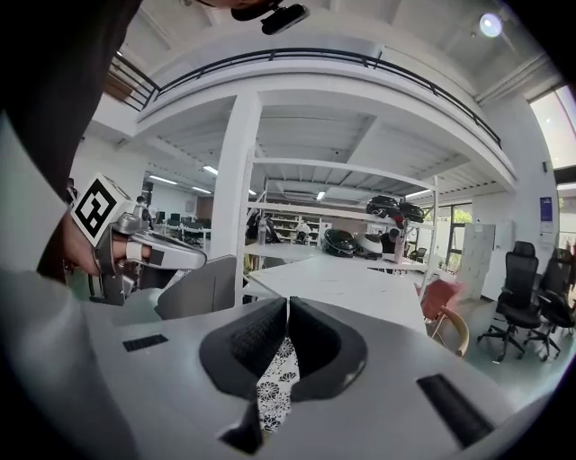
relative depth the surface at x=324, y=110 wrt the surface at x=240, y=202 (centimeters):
28.5
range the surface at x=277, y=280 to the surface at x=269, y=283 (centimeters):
4.6
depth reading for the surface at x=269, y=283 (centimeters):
53.1
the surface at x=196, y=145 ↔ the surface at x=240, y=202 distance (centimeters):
270.9
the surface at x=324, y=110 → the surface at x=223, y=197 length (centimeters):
175.2
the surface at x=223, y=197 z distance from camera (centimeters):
111.7
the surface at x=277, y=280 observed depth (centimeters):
56.6
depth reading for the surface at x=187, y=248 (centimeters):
16.0
